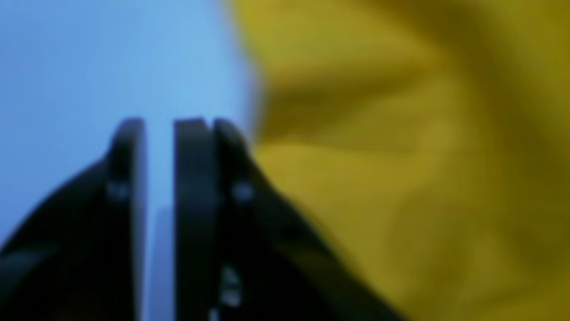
Depth reading at pixel (16, 14)?
=> Depth: 185 mm.
the depth at pixel (530, 266)?
=> The depth is 145 mm.
What distance separates pixel (408, 152) from the camera?
=> The camera is 155 mm from pixel (408, 152).
Which of pixel (420, 206) and pixel (125, 39) is at the greater distance from the camera?
=> Pixel (125, 39) lies farther out.
I'd like the distance from the camera to pixel (413, 304).
=> About 144 mm.
Estimate how far from the lens pixel (506, 315) is.
=> Looks like 143 mm.
